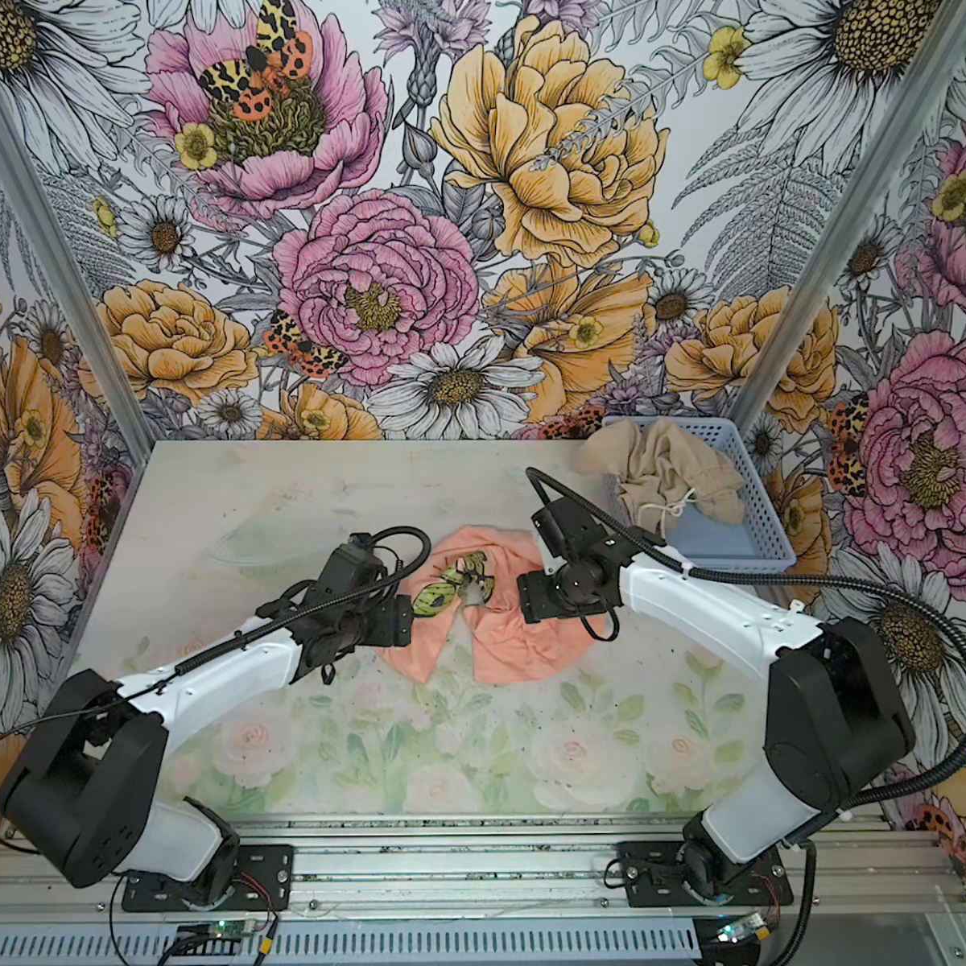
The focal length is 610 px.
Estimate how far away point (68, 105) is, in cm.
81.2
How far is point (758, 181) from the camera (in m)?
0.891
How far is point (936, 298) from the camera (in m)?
0.786
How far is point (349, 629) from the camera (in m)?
0.720
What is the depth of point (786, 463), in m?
1.094
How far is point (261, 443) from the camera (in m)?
1.276
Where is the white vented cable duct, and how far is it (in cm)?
(633, 944), 71.7 cm
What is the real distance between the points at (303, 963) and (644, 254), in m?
1.081
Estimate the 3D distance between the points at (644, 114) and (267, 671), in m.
0.857
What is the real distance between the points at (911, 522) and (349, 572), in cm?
75.8
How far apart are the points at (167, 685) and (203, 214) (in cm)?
73.0
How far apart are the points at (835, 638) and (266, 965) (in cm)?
69.4
